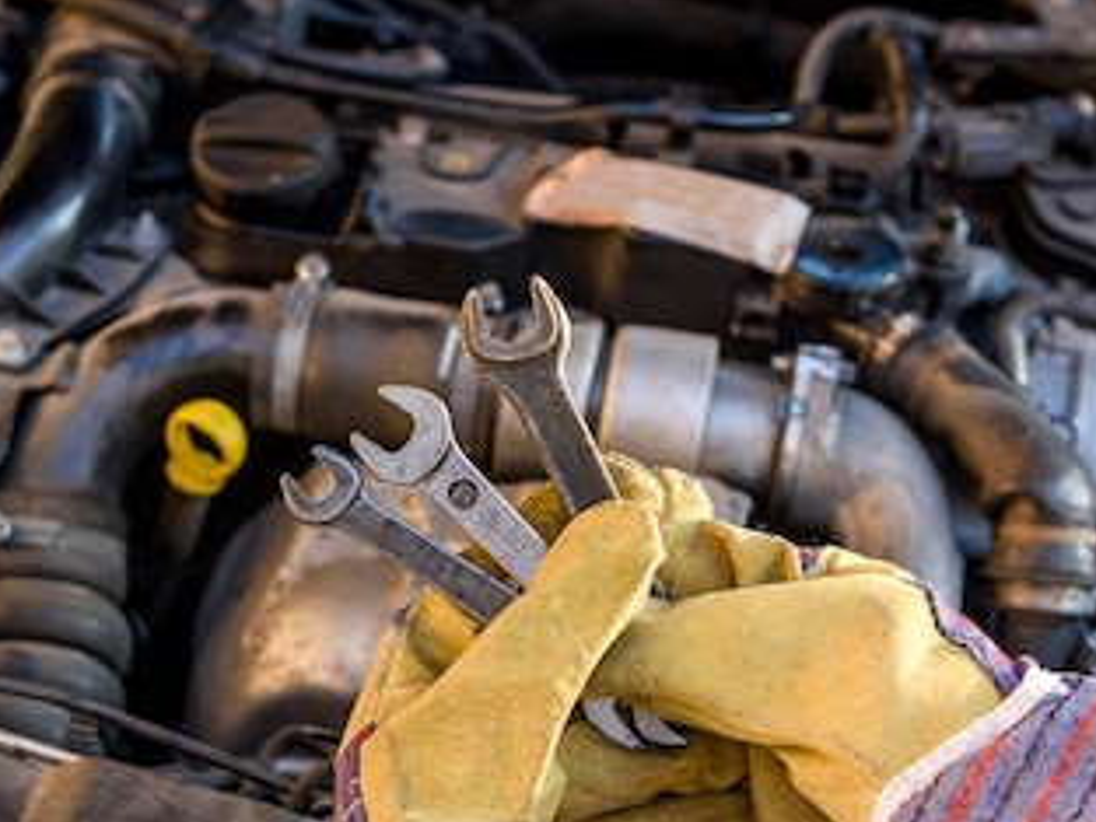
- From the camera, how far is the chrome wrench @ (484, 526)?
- 43.6 inches
